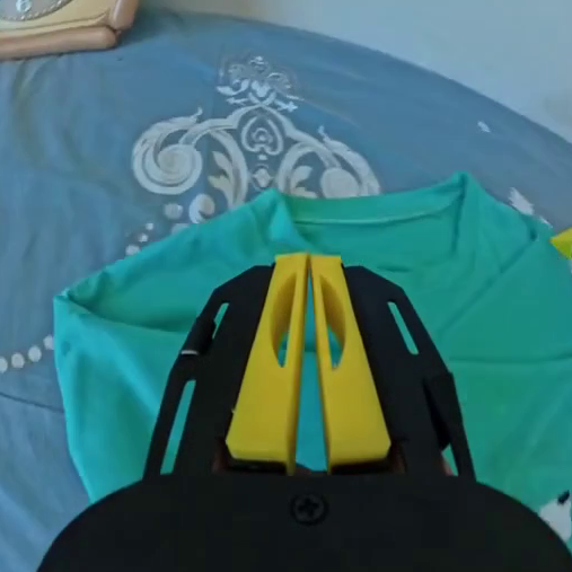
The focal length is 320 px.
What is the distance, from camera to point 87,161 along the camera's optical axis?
0.26 m

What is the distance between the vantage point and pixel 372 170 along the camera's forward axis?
34.5 centimetres

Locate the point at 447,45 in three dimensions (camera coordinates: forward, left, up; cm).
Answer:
(45.8, -31.3, 47.2)

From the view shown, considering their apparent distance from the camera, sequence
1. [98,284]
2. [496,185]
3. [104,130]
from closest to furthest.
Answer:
[98,284] < [104,130] < [496,185]

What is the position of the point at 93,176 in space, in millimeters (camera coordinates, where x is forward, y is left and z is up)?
(260, 186, 101)

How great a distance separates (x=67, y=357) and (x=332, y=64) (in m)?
0.51

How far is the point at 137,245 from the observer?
24.8cm

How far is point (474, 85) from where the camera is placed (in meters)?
0.53

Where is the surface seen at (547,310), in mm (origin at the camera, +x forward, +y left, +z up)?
(329, -345, -38)

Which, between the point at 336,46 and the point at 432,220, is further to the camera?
the point at 336,46

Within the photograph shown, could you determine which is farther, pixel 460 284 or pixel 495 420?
pixel 460 284

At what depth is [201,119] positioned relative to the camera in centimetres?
31.4

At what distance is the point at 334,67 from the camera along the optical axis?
1.367 ft

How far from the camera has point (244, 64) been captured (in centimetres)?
36.9

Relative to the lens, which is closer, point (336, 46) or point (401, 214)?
point (401, 214)

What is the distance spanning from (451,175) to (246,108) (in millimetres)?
287

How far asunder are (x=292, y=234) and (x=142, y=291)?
13.3 cm

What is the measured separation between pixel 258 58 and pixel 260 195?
270 mm

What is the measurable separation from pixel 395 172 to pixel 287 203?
0.529ft

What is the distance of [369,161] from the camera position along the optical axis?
349 millimetres

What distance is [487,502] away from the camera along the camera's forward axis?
0.04 metres

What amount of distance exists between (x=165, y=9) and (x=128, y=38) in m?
0.12

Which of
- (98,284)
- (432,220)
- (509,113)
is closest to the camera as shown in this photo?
(98,284)
